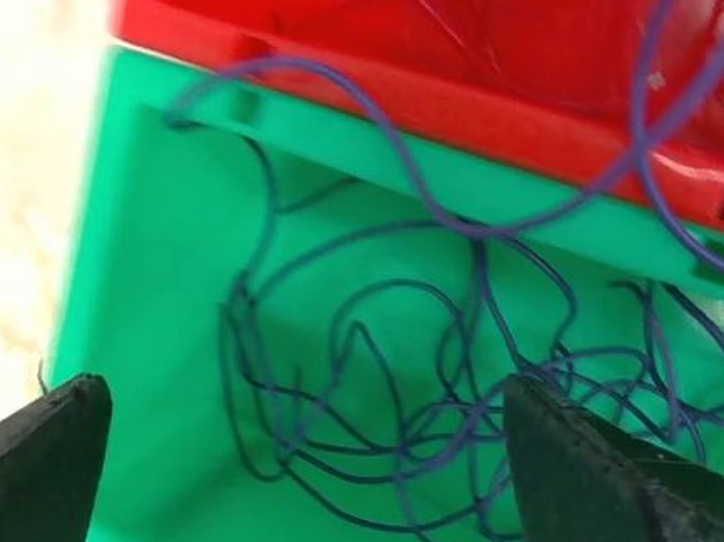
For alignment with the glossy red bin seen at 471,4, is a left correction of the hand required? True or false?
False
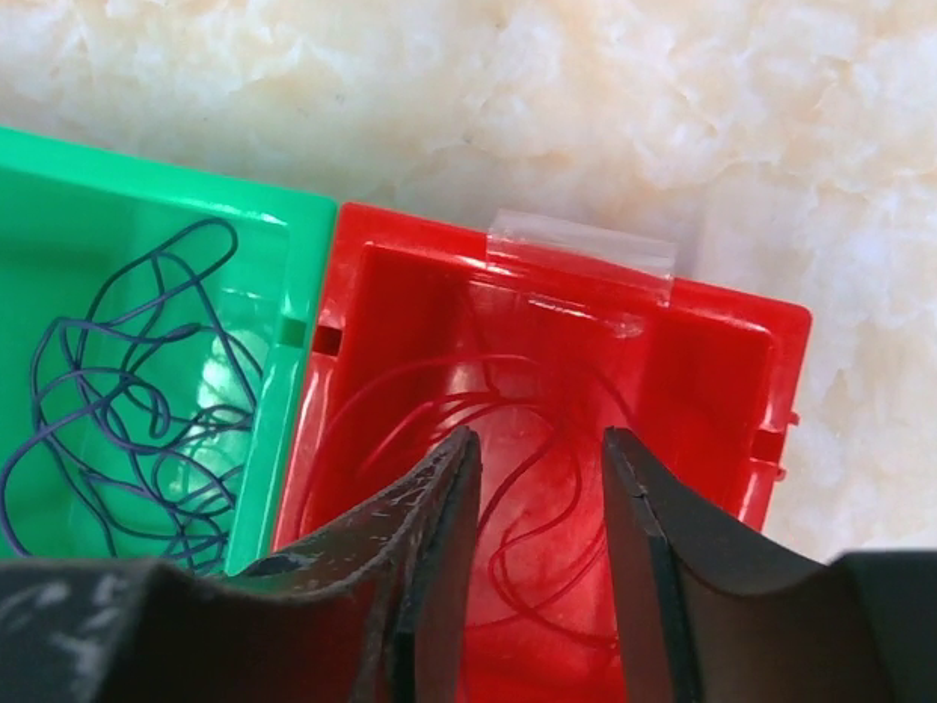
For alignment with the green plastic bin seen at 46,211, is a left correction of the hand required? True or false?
True
